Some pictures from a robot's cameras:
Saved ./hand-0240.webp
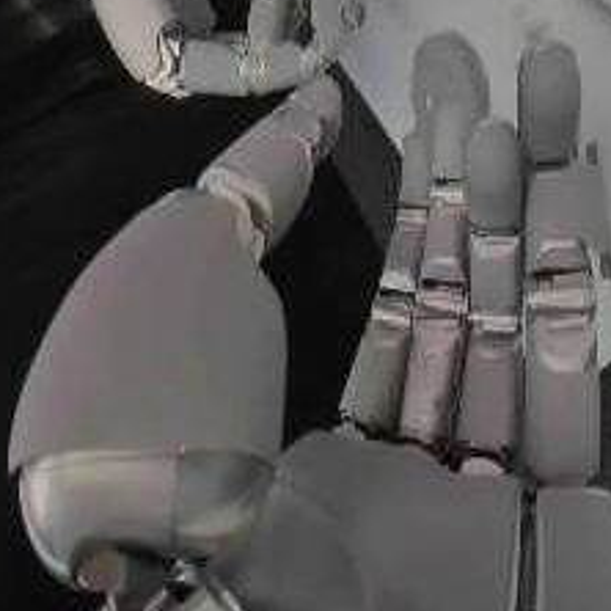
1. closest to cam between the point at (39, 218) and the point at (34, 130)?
The point at (39, 218)
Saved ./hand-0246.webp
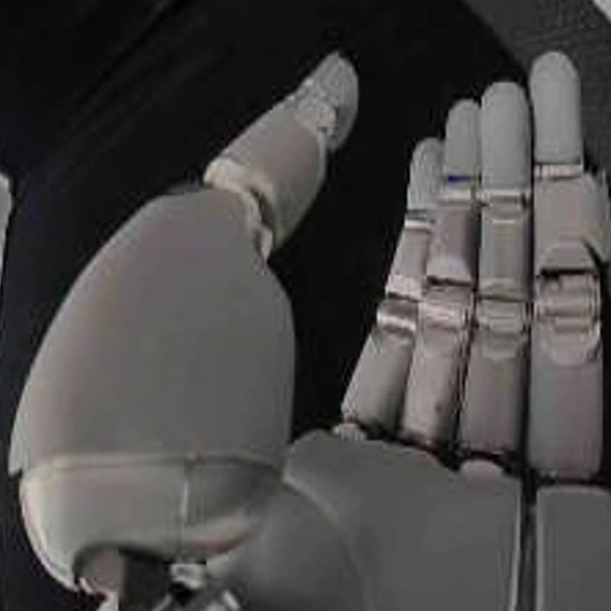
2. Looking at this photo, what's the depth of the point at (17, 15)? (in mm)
882 mm
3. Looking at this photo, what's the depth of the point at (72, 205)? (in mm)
1141 mm
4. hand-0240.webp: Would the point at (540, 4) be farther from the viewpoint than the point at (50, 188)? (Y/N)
N
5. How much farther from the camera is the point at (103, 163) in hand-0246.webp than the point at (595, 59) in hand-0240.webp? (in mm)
1011 mm
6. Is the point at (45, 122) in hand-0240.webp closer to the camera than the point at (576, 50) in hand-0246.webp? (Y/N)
N
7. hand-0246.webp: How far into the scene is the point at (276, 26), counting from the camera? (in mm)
918 mm
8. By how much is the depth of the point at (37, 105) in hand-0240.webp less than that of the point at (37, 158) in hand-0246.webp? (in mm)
305 mm
